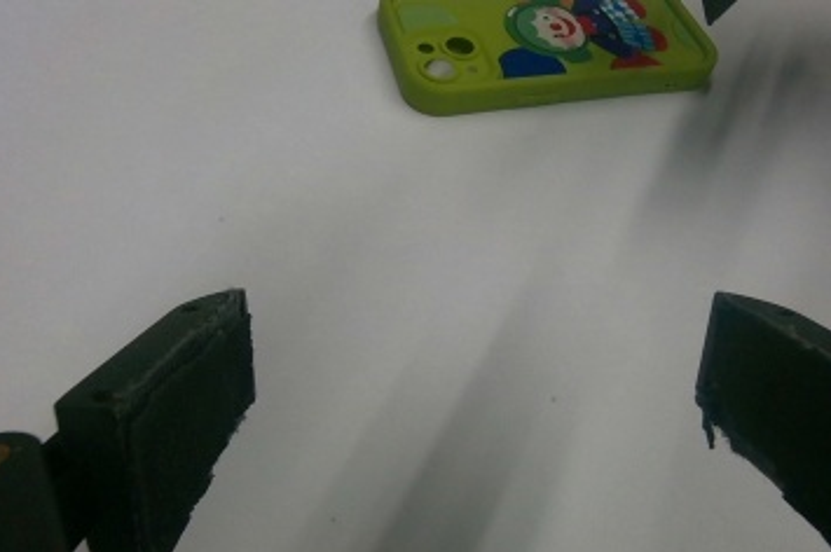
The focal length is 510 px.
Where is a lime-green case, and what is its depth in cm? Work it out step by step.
Pixel: (488, 54)
Edges: (389, 57), (715, 57)
Size in the image = 715 - 389 = 326 px
True size ≈ 15.2 cm
Depth = focal length × true size / size in the image = 510 × 15.2 / 326 = 23.8 cm
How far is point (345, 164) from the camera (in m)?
0.20
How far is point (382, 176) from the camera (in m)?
0.20
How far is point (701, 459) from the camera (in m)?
0.16
